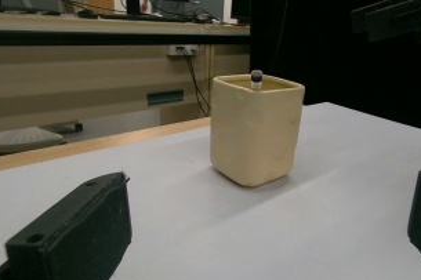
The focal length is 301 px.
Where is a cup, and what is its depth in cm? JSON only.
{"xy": [257, 130], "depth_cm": 29.6}
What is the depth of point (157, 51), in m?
1.457
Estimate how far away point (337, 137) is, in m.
0.507
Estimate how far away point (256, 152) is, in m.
0.308
